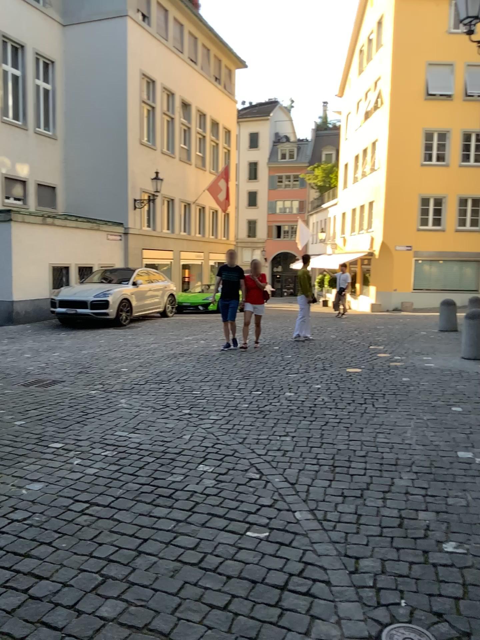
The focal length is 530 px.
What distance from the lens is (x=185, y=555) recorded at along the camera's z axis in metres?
2.36

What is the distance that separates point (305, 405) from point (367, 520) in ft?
7.38

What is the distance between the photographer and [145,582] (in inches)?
84.4

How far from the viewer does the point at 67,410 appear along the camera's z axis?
4.80 m

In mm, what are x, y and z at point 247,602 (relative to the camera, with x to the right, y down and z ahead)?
(33, 1122, 2055)

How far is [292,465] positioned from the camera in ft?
11.6

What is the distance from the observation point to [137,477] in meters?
3.25

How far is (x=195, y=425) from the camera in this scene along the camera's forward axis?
14.5 feet

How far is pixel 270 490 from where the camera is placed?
3.12 meters

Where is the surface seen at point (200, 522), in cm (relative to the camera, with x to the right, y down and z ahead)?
(-20, 106, 268)

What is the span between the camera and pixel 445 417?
4453mm

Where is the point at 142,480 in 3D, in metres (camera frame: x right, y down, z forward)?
(-0.58, 1.01, 3.21)

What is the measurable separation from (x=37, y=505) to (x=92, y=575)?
80 cm

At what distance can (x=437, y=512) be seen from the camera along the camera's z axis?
9.15ft

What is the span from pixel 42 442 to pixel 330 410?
8.00 ft

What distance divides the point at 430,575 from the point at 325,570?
1.43 ft
